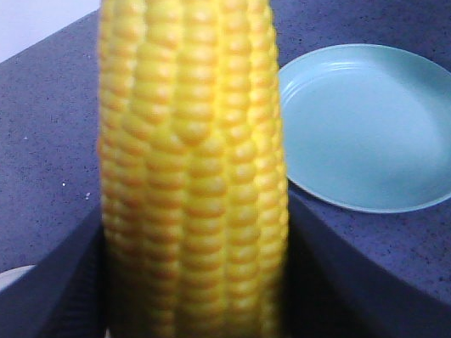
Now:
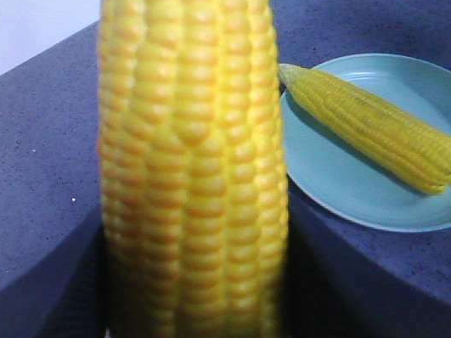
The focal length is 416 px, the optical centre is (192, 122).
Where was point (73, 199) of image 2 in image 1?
[63, 184]
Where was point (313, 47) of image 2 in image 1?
[299, 39]
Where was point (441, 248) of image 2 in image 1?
[416, 228]
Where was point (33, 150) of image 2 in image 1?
[25, 138]
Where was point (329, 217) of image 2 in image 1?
[310, 199]
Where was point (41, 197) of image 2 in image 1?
[32, 182]
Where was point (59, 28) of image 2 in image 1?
[52, 20]
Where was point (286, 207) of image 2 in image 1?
on the gripper
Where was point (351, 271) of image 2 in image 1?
on the gripper
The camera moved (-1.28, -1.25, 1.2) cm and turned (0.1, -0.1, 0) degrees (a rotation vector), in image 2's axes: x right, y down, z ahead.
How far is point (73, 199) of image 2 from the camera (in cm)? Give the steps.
Match in image 1: (63, 184)
Lens distortion: small
With the camera's turn undone = (63, 184) rotated by (-0.1, 0.1, 0) degrees = (64, 185)
Disparity in y = 185 - 199 = -14 px
Pixels from centre = 185 - 122 = 63 px
Depth = (focal length * move down - pixels from centre * move ahead) / disparity = (416 * (-1.25) - 63 * 1.2) / (-14) = (-520 - 75.6) / (-14) = -595.6 / (-14) = 42.5 cm
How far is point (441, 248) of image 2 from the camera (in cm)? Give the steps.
Match in image 1: (416, 228)
Lens distortion: small
With the camera's turn undone = (416, 228) rotated by (-0.1, 0.1, 0) degrees = (417, 229)
Disparity in x = 417 - 441 = -24 px
Pixels from centre = 417 - 192 = 225 px
Depth = (focal length * move right - pixels from centre * move ahead) / disparity = (416 * (-1.28) - 225 * 1.2) / (-24) = (-532.48 - 270) / (-24) = -802.48 / (-24) = 33.4 cm
